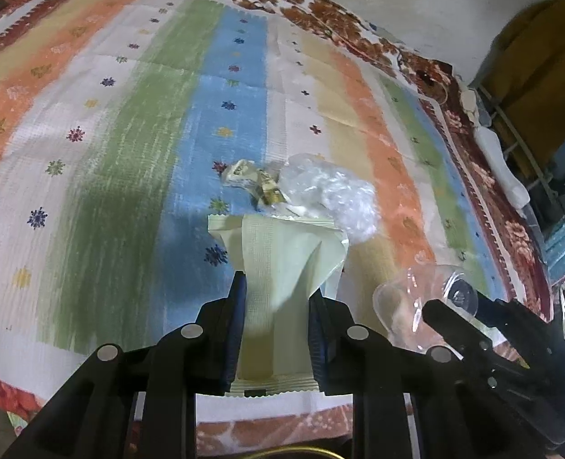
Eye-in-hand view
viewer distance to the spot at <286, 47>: 556 mm
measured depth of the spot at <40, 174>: 206 mm
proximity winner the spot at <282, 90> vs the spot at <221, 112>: the spot at <221, 112>
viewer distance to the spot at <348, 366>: 71 mm
